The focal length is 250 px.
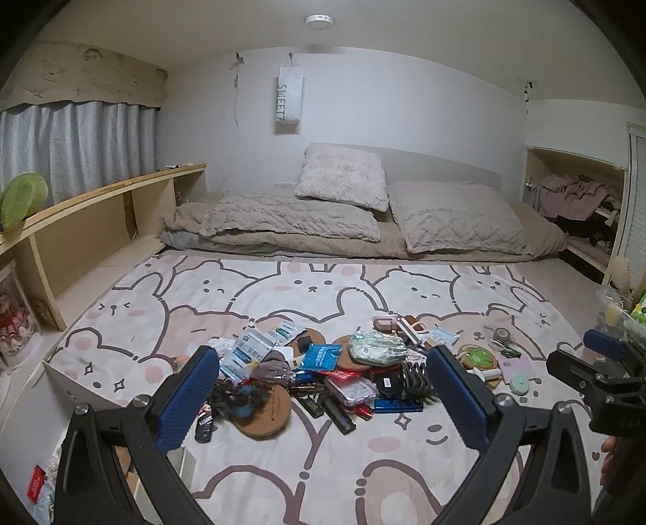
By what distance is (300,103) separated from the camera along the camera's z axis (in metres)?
0.935

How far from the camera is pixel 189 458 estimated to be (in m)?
0.225

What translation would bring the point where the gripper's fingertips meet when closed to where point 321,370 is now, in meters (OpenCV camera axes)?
(0.002, 0.121, 0.269)

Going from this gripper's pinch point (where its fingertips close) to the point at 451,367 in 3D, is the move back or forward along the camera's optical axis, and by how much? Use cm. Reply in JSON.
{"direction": "back", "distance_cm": 4.4}

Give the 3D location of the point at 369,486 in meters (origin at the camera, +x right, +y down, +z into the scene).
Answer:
(0.063, 0.271, 0.232)

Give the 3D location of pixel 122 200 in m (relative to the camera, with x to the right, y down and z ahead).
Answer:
(-0.872, -0.340, 0.794)

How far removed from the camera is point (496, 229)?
0.878 m

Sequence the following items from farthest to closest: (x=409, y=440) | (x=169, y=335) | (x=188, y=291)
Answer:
(x=188, y=291)
(x=169, y=335)
(x=409, y=440)

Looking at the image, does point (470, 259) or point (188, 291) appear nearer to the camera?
point (188, 291)

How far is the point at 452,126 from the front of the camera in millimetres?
1031

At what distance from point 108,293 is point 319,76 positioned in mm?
1264

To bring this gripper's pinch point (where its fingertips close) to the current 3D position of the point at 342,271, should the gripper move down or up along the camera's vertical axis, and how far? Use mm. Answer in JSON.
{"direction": "up", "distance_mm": 53}

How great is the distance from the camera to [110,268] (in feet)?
2.095

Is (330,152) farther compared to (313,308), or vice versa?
(330,152)

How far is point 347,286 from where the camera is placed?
2.297ft

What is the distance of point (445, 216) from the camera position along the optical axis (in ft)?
2.946

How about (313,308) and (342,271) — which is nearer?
(313,308)

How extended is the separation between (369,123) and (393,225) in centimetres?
55.8

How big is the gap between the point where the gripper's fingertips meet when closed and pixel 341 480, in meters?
0.257

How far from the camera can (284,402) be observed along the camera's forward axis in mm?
336

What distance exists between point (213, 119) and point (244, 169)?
341 millimetres

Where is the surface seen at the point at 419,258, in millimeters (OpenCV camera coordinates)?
(373, -70, 882)

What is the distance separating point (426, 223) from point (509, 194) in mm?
912

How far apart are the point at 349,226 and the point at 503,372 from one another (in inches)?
27.24

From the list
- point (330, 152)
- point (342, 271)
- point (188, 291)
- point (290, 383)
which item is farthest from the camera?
point (330, 152)

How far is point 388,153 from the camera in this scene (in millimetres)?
1121

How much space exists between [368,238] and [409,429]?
68.5 cm
